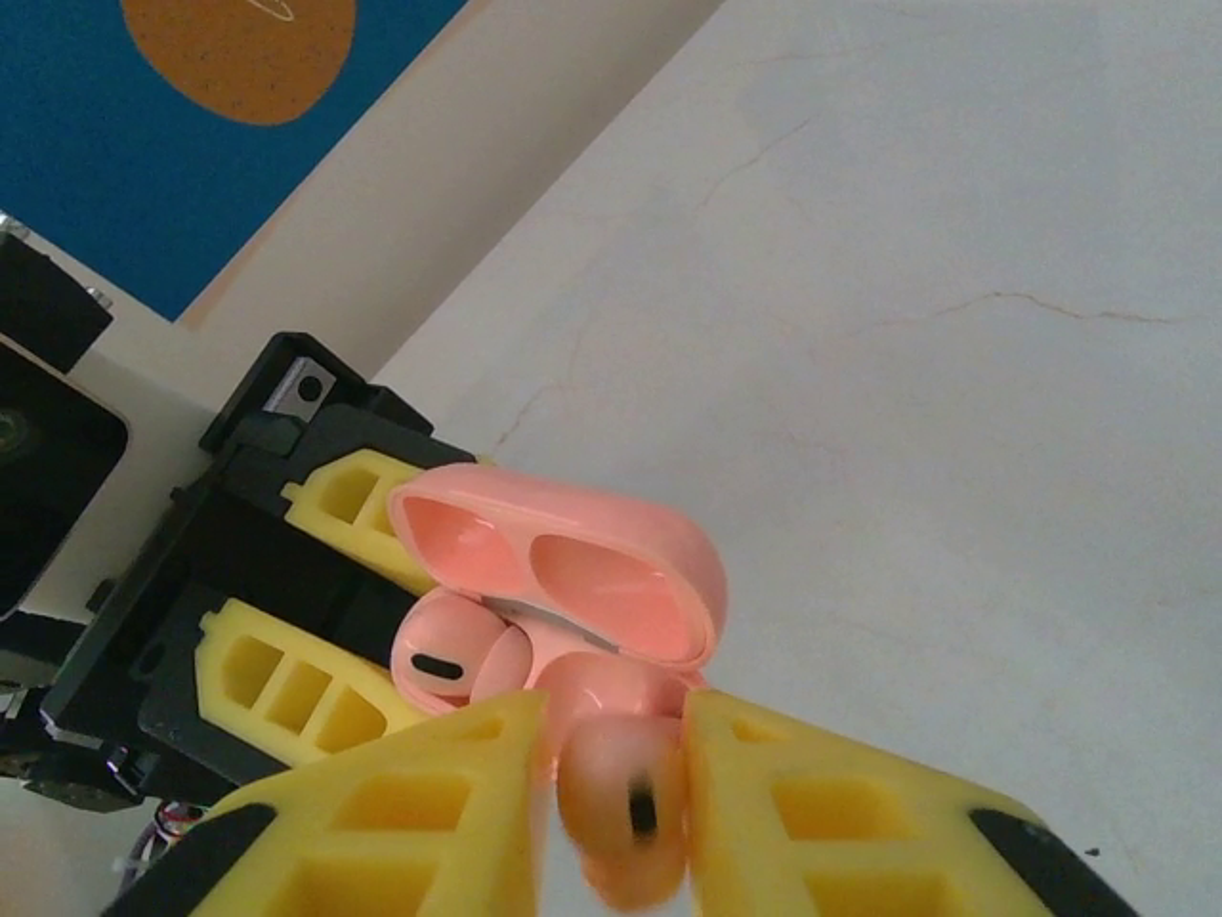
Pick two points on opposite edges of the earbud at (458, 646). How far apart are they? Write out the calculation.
Real span ≈ 2.0 cm
Endpoints: (396, 641), (531, 652)
Span in the image = √((531 − 396)² + (652 − 641)²) = 135 px
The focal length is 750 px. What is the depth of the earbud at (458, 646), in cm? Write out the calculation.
Distance from the camera = focal length × real span / span in the image = 750 × 2.0 / 135 = 11.1 cm
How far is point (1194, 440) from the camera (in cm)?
26.5
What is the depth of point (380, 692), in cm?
12.5
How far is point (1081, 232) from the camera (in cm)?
33.2
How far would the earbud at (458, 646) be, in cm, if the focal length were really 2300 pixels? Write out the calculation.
Distance from the camera = focal length × real span / span in the image = 2300 × 2.0 / 135 = 34.1 cm
